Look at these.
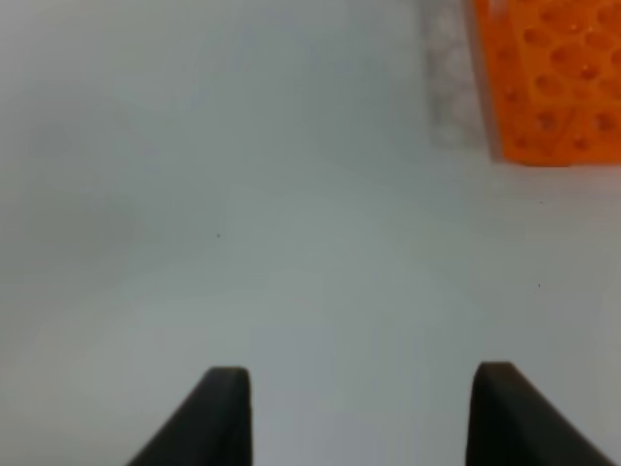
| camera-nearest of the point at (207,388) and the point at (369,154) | The point at (207,388) |
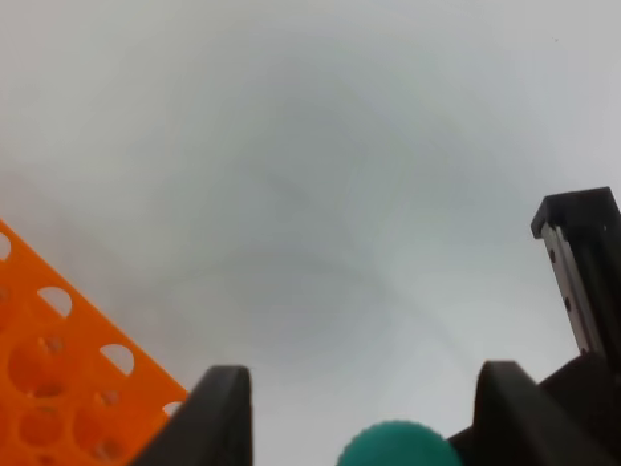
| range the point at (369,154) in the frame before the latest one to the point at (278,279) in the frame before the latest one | 10.0cm |
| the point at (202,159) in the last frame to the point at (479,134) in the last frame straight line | 17.6cm |
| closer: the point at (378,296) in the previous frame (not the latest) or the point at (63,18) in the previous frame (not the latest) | The point at (378,296) in the previous frame (not the latest) |
